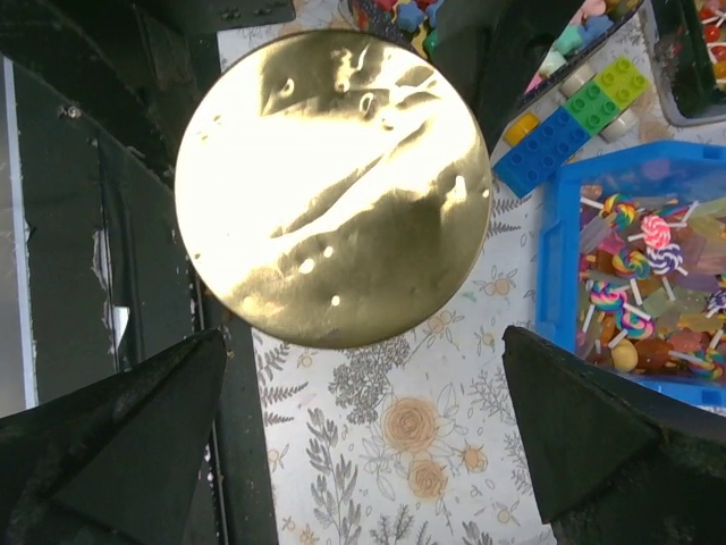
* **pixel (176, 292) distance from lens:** 37.4 cm
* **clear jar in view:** NO
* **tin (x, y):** (334, 187)
